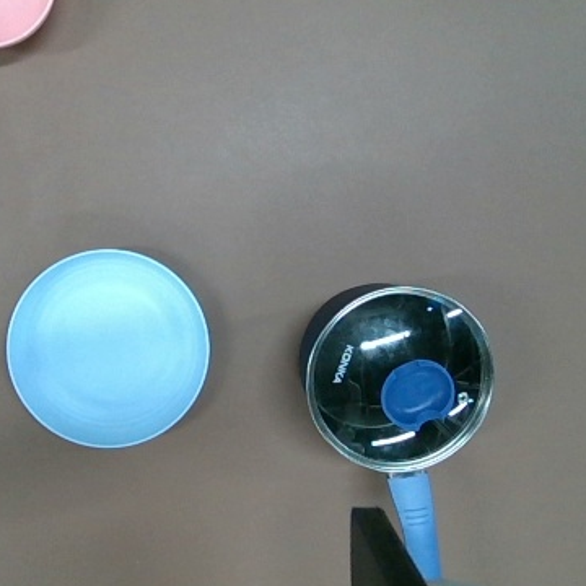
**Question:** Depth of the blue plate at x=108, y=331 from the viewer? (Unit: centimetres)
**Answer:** Estimated at 64.2 centimetres.

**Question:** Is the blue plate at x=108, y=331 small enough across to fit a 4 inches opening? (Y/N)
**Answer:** N.

